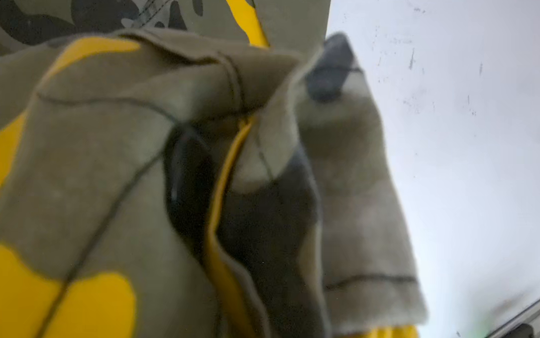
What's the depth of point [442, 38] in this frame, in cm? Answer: ~40.3 centimetres
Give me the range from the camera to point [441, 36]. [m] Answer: ~0.403 metres
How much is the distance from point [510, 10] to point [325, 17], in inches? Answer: ~11.6 inches
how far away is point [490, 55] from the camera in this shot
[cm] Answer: ~43.8 centimetres
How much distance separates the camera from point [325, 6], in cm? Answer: ~33.6 centimetres
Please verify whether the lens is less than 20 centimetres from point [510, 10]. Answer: no
